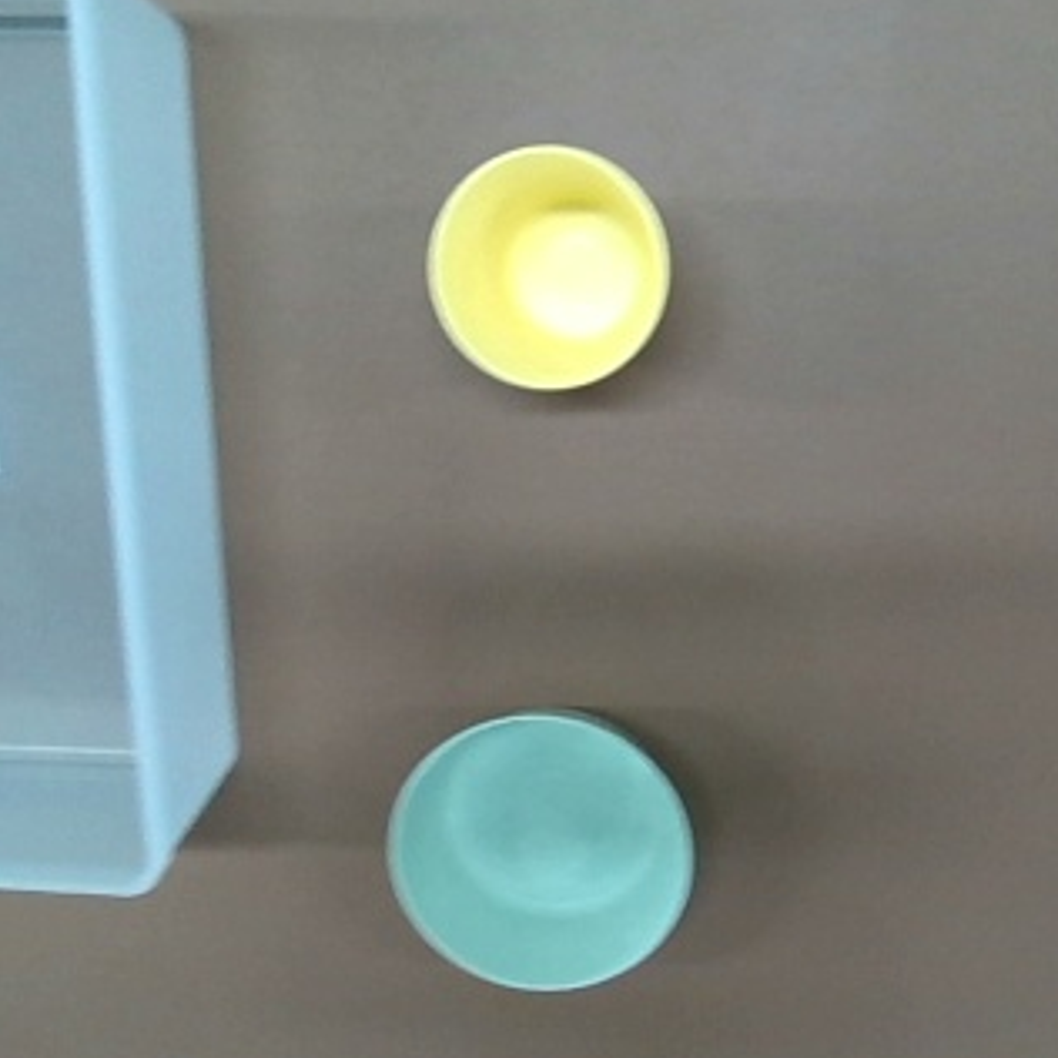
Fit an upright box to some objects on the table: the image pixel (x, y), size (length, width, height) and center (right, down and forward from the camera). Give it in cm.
yellow cup: [550, 266]; [8.3, 7.8, 5.6]; [1.0, -9.3, 48.3] cm

